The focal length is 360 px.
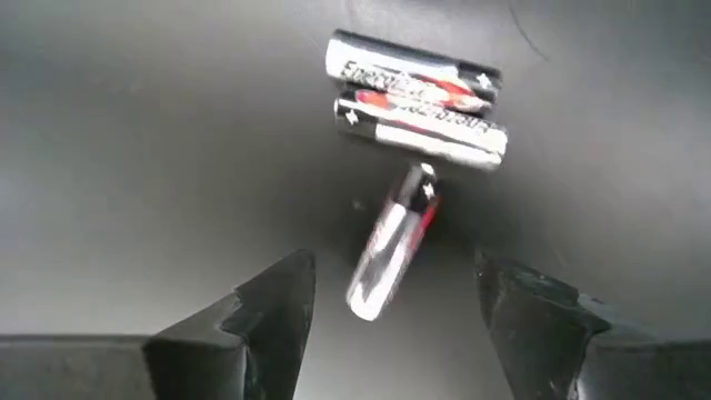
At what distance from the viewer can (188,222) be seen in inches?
5.63

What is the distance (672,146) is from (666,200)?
0.73 inches

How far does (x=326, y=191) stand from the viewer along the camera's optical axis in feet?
0.441

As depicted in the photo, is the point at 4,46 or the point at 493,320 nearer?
the point at 493,320

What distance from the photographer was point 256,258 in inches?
5.62

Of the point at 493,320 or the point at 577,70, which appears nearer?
the point at 493,320

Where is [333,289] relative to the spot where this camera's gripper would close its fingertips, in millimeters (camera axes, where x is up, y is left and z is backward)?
(-15, 20, -29)

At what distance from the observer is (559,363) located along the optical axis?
0.219 feet

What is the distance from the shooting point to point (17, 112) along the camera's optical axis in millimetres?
139

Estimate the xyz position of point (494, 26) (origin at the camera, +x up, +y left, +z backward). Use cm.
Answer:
(5.8, -4.5, -11.7)

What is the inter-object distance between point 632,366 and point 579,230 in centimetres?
8.6

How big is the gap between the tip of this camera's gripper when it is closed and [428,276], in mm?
29

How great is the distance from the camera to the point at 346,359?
0.143 meters

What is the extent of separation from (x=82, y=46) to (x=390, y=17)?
115 mm

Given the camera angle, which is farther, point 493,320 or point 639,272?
point 639,272

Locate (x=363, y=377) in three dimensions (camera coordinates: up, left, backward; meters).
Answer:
(-0.071, -0.002, -0.144)

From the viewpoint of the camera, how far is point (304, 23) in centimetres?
12.3

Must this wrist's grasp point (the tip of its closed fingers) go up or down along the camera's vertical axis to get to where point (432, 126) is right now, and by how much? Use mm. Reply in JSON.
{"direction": "up", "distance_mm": 41}

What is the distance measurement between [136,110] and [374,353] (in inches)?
5.19

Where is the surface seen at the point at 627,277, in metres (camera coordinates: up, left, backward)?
(-0.027, -0.097, -0.129)

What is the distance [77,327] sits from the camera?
0.154 metres

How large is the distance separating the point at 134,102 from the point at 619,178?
0.178 metres

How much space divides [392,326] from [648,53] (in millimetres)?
127

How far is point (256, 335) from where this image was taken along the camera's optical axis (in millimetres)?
61

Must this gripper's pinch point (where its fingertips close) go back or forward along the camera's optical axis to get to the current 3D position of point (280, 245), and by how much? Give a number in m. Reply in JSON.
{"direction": "forward", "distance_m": 0.031}
